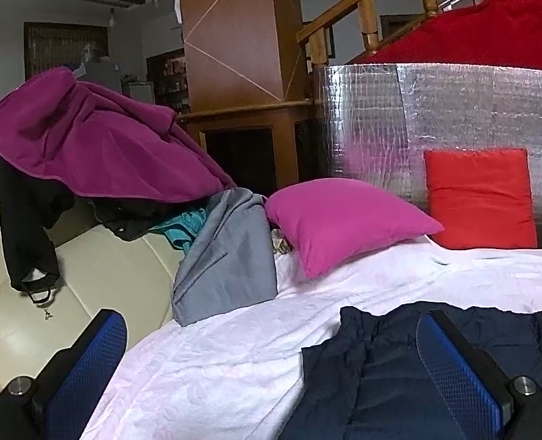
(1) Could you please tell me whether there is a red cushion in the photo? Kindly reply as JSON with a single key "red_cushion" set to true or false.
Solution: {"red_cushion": true}
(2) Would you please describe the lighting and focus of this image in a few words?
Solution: Evenly lit and mostly sharp.
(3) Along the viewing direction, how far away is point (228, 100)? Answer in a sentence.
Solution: The distance from the camera to point (228, 100) comes out to 1115 mm.
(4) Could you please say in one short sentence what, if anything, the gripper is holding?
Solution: The gripper isn't holding anything.
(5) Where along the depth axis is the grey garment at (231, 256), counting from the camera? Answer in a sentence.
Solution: Seen from the camera, the grey garment at (231, 256) lies at a depth of 846 mm.
